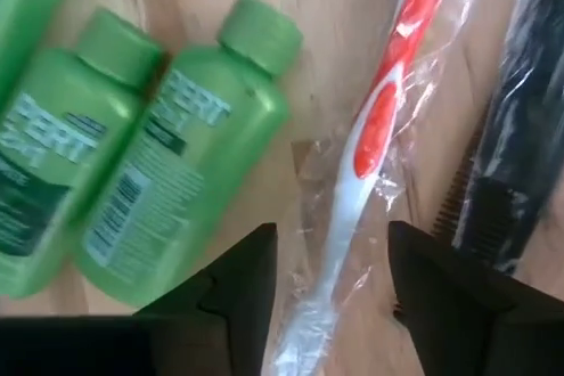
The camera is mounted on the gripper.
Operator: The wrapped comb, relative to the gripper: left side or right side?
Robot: right
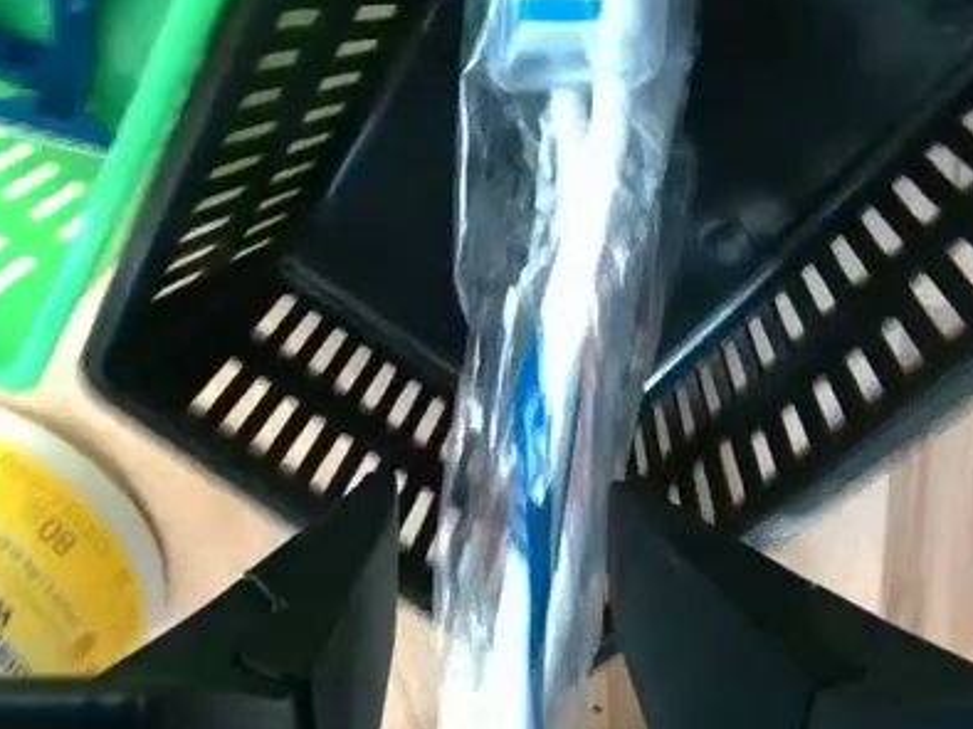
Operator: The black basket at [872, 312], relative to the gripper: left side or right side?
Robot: right
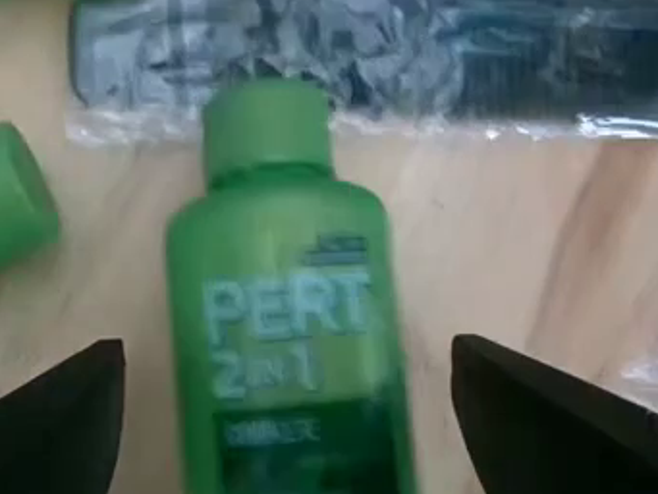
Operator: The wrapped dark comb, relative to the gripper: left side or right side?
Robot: right
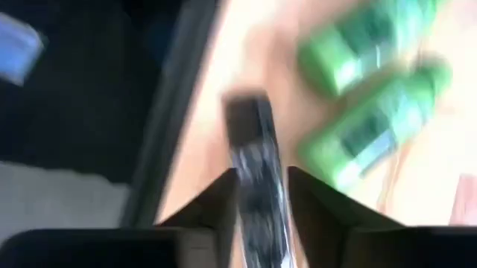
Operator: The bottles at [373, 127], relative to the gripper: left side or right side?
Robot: right
